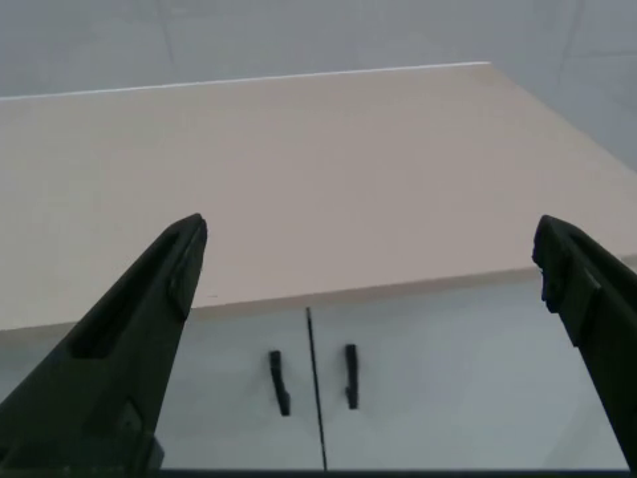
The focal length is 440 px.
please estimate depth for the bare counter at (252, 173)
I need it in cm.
approximately 53 centimeters
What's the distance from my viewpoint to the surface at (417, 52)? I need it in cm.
approximately 85 centimeters
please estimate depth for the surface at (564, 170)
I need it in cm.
approximately 51 centimeters
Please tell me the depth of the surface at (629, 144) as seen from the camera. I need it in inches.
approximately 42 inches
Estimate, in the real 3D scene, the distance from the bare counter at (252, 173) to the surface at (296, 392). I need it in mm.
approximately 264 millimeters
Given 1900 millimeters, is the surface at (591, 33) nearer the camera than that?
yes
